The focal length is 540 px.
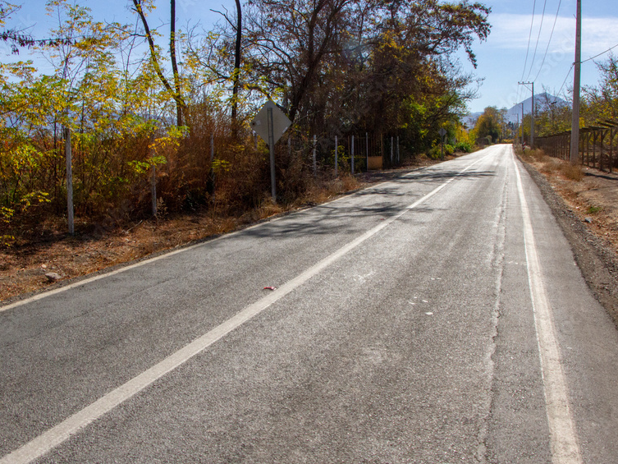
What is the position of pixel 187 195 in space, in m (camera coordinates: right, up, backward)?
(-3.07, 0.91, -13.74)

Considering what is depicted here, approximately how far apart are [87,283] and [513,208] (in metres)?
10.8

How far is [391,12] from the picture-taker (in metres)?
26.7

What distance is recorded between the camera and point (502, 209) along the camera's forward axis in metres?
13.6

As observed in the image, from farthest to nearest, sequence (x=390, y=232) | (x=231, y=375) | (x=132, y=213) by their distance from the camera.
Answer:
1. (x=132, y=213)
2. (x=390, y=232)
3. (x=231, y=375)

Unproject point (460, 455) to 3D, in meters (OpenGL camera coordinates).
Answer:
(0.80, -1.19, -2.88)

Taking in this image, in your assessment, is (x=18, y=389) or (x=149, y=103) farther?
(x=149, y=103)

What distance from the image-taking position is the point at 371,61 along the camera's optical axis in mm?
28819

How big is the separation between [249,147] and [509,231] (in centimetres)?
831

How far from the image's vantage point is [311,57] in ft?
72.6

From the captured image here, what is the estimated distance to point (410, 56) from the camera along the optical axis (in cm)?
2822

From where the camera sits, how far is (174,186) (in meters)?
13.4

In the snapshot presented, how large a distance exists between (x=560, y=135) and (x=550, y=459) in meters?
41.4

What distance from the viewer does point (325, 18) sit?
22961mm

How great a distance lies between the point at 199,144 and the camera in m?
14.3

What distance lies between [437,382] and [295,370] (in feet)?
3.32

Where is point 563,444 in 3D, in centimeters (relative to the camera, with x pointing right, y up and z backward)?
(141, -118, -301)

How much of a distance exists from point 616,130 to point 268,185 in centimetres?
1845

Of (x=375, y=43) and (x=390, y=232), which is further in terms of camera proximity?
(x=375, y=43)

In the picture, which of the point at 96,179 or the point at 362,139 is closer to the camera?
the point at 96,179

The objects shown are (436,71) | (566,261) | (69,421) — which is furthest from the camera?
(436,71)

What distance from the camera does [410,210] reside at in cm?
1329

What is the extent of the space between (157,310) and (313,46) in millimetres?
19187
